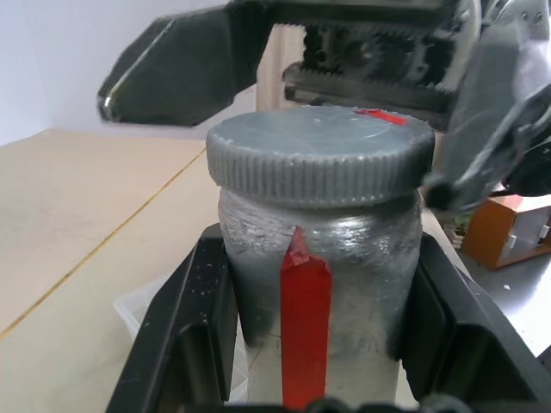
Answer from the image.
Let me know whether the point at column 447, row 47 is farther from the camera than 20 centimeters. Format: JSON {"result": false}
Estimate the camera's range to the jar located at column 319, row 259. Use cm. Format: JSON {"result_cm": 6.0}
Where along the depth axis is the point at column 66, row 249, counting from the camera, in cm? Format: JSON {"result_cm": 35.2}
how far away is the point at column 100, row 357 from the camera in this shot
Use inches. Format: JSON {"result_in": 9.1}
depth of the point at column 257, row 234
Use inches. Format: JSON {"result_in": 2.5}
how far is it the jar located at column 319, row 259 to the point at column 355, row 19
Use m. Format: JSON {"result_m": 0.075}
